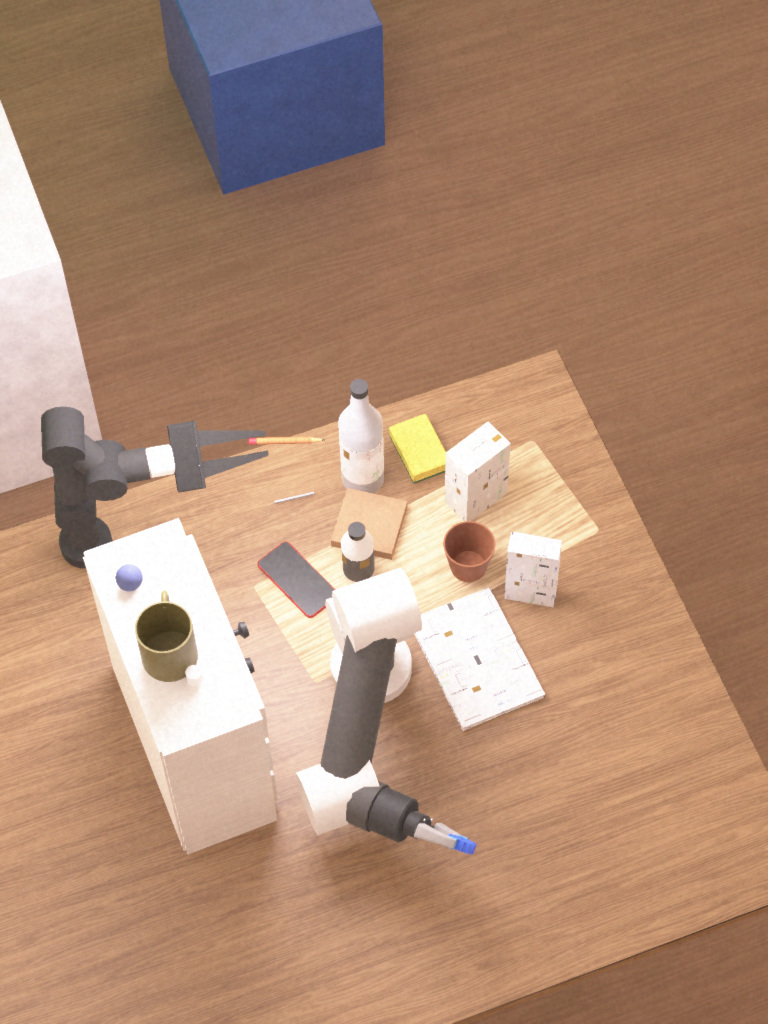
distance from camera to the ball at (129,577): 3.50 meters
farthest of the spot at pixel (375,401) and the spot at pixel (34,983): The spot at pixel (375,401)
the pen at (283,440) distance to camera: 3.79 meters
